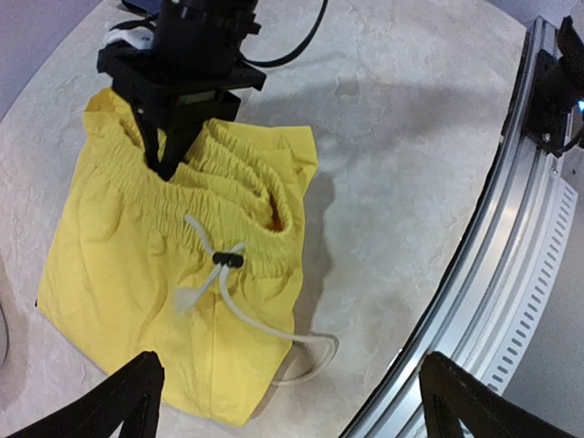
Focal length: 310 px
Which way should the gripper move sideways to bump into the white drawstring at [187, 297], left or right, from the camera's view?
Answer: left
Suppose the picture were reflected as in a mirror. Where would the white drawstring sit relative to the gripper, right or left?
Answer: right
